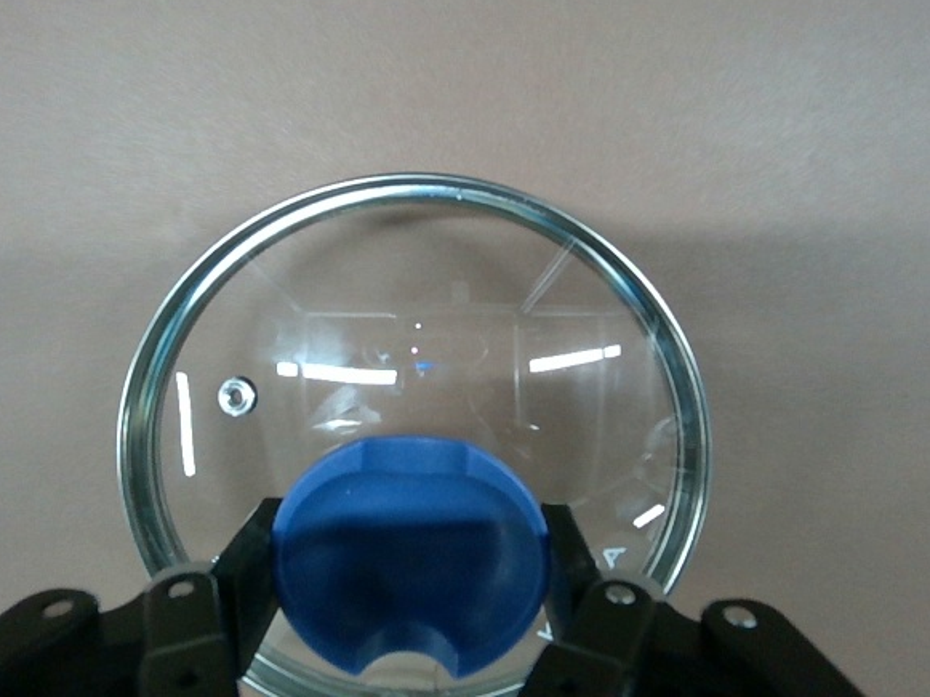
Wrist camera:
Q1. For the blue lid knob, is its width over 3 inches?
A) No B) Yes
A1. A

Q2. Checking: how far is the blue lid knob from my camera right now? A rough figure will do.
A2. 5 inches

